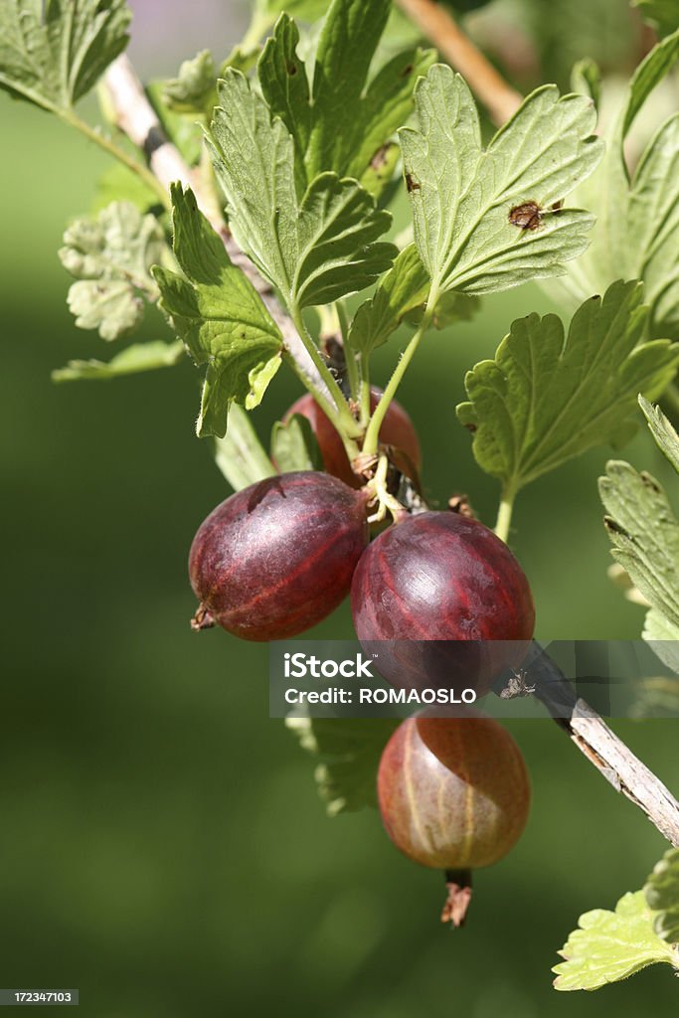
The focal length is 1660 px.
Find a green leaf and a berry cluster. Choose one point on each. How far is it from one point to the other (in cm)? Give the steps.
Green leaf: pixel (217, 316), depth ≈ 16.7 cm
Berry cluster: pixel (397, 607), depth ≈ 16.5 cm
Difference in the image plane ≈ 3.4 cm
Depth difference = 16.7 - 16.5 = 0.2 cm
Total distance = √(difference in the image plane² + depth difference²) = √(3.4² + 0.2²) = 3.4 cm
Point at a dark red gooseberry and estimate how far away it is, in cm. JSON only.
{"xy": [440, 603], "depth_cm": 16.4}
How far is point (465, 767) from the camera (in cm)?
18.5
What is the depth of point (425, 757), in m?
0.19
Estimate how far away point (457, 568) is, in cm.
16.5
